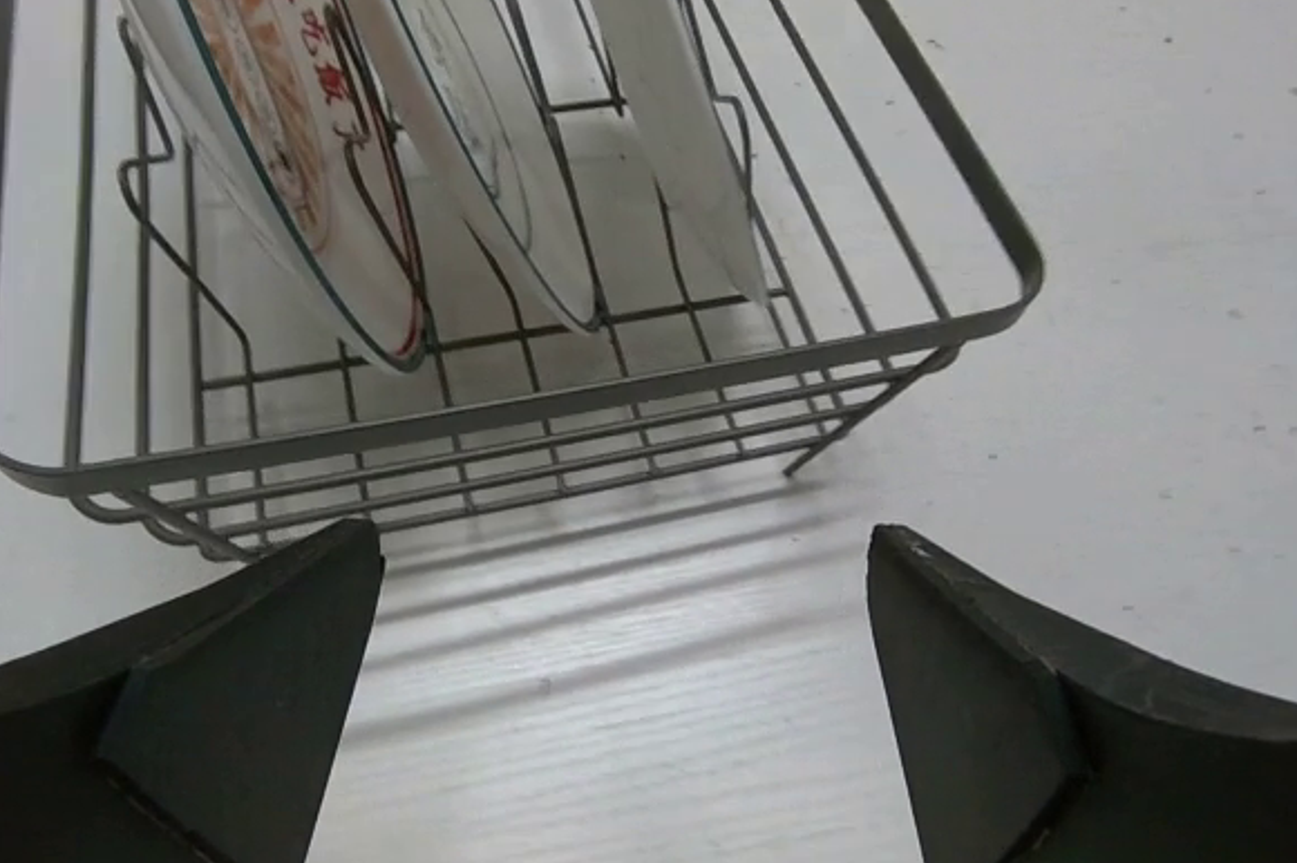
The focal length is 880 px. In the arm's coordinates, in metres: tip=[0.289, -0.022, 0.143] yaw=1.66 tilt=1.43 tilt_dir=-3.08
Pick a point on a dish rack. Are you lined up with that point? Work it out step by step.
Dish rack: pixel (694, 381)
Where the gripper would land if it went straight down: (571, 730)
Offset right in the image ~ 0.019 m
Offset up in the image ~ 0.053 m
Image right, in the arm's axes = (cos(yaw), sin(yaw)) = (cos(1.66), sin(1.66)) = (-0.089, 0.996)
Image up, in the arm's axes = (-sin(yaw), cos(yaw)) = (-0.996, -0.089)
Move = offset right * image right + offset up * image up = 0.019 * (-0.089, 0.996) + 0.053 * (-0.996, -0.089) = (-0.054, 0.014) m
Target = tip + move = (0.289, -0.022) + (-0.054, 0.014) = (0.235, -0.008) m
Length of the move = sqrt((-0.054)**2 + 0.014**2) = 0.056 m
Lined up (within 0.02 m)? 0.056 >= 0.02, so no
